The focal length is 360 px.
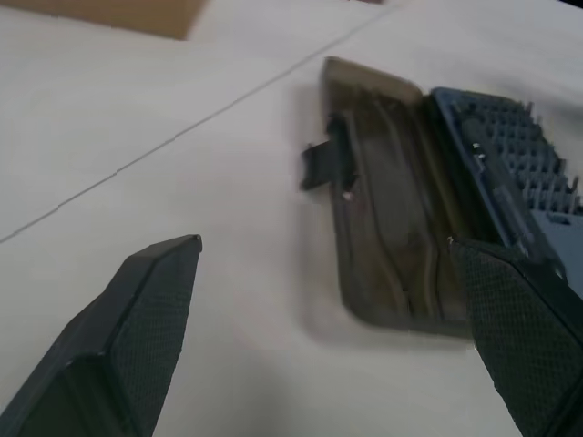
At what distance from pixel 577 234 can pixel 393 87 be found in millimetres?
156

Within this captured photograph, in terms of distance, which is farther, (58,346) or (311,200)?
(311,200)

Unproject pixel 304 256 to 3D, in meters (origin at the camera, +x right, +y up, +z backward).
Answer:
(0.007, -0.019, -0.186)

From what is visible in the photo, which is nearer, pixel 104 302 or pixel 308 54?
pixel 104 302

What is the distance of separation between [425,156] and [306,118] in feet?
0.288

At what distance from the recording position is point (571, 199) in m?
0.220

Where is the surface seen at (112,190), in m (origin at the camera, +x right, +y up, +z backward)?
(-0.093, 0.015, -0.187)

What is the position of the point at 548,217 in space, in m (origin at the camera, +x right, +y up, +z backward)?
(0.149, 0.002, -0.205)

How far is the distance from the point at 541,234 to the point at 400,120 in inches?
4.54

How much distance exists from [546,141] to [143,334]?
0.942 ft

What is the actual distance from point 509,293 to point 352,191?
0.413 feet

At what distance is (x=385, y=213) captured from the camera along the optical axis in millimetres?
197

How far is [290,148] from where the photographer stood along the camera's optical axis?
23.7 cm

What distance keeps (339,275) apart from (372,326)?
0.089 feet

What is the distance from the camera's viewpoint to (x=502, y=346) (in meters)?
0.076

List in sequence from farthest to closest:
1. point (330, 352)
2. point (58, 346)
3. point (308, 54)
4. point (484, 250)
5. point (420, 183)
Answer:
point (308, 54)
point (420, 183)
point (330, 352)
point (484, 250)
point (58, 346)

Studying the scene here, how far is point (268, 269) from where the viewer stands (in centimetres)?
17.8

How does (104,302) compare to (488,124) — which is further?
(488,124)

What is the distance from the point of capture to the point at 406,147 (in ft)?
0.779

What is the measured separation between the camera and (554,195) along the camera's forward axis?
217 mm

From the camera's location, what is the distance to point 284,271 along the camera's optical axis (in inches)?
7.02

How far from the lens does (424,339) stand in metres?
0.166

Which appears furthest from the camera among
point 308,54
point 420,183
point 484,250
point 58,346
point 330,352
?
point 308,54
